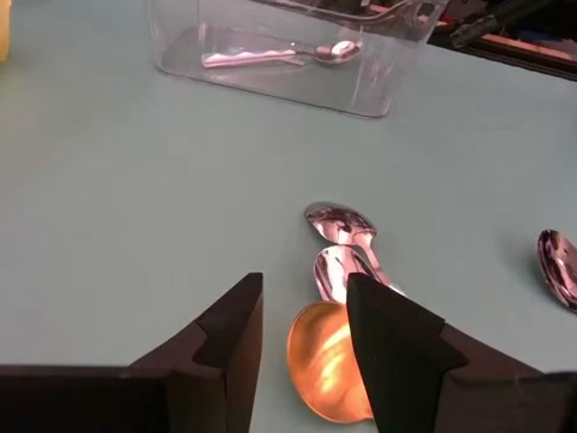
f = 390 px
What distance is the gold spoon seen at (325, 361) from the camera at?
6.3 inches from the camera.
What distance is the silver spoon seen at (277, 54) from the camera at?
14.7 inches from the camera.
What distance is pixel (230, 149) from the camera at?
11.4 inches from the camera.
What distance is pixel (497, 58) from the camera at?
20.2 inches from the camera.
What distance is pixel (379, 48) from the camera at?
13.4 inches from the camera.
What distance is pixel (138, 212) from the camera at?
9.1 inches from the camera.
